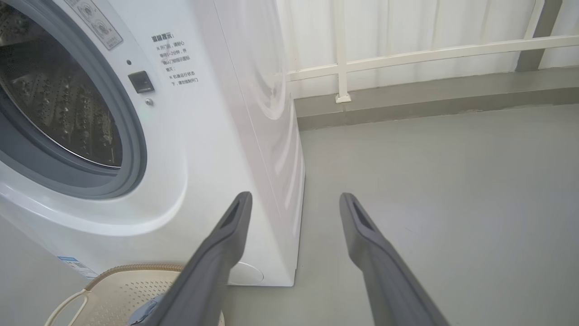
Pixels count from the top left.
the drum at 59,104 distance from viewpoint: 53.8 cm
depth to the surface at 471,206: 58.8 cm
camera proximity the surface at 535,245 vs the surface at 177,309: The surface at 177,309
